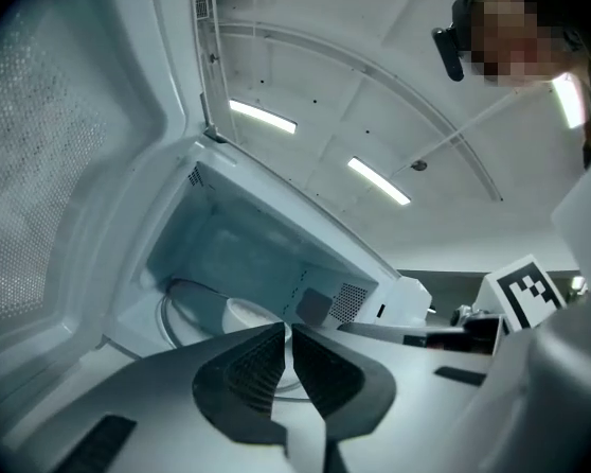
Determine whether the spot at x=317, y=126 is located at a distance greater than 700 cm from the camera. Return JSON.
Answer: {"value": false}
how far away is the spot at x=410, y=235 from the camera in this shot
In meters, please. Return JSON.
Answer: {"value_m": 3.237}
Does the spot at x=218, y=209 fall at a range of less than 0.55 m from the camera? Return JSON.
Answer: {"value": true}
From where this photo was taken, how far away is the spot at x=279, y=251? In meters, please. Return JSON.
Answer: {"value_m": 0.418}
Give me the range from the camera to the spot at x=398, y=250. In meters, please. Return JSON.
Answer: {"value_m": 3.424}
